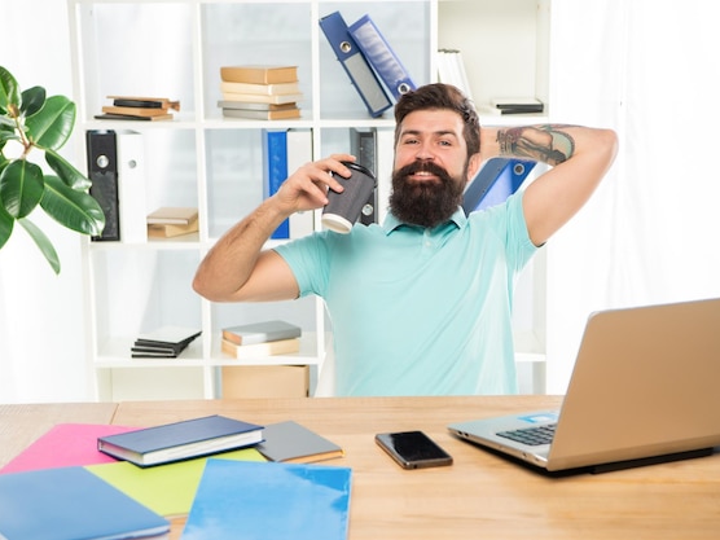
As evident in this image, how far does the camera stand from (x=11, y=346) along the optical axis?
3.92 meters

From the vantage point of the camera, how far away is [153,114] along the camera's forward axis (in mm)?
3565

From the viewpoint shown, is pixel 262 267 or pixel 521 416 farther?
pixel 262 267

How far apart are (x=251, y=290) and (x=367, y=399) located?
0.57 m

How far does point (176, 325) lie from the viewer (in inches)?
161

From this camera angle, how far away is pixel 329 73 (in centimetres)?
393

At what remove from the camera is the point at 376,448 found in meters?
1.67

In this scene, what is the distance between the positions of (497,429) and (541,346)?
205 centimetres

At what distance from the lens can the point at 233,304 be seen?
4.04m

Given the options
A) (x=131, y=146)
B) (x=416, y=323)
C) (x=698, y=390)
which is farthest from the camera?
(x=131, y=146)

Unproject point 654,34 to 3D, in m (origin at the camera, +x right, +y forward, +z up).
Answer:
(1.04, 3.79, 0.83)

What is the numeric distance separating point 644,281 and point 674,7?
3.22 ft

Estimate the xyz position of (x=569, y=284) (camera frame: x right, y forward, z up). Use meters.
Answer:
(0.77, 3.97, -0.05)

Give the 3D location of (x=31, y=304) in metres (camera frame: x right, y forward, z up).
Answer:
(-1.22, 3.98, -0.13)

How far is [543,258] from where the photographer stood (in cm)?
368

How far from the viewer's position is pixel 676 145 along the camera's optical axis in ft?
12.7

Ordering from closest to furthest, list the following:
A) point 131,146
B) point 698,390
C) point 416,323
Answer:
point 698,390 → point 416,323 → point 131,146

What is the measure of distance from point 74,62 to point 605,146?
6.17ft

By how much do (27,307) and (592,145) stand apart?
91.8 inches

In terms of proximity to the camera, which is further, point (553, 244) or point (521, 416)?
point (553, 244)

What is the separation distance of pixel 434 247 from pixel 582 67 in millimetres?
1629

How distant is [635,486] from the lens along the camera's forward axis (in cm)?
152

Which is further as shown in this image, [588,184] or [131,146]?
[131,146]
